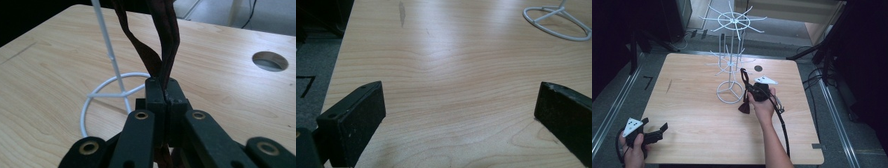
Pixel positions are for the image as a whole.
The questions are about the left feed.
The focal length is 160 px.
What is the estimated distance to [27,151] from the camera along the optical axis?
20.4cm

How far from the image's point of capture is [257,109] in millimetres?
207

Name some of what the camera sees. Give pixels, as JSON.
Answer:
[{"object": "strap", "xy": [165, 37]}]

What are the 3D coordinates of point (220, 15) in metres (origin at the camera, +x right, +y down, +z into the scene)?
(0.746, -0.694, 1.640)

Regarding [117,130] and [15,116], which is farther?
[15,116]

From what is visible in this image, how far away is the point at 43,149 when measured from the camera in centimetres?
20.3

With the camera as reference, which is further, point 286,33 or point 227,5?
point 227,5

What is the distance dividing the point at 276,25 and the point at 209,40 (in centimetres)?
156.1

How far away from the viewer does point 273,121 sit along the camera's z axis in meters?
0.195

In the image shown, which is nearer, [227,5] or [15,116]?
[15,116]

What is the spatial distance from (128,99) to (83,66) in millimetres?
122

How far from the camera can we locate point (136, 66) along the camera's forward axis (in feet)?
0.926

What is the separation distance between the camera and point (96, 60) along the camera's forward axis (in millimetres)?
308

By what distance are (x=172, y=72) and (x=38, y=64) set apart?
0.270 m

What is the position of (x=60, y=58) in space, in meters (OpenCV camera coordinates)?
(-0.177, -0.052, 0.327)

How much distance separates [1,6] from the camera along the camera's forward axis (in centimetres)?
55.7

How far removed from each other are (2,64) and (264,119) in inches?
18.86

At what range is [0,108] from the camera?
25.7cm
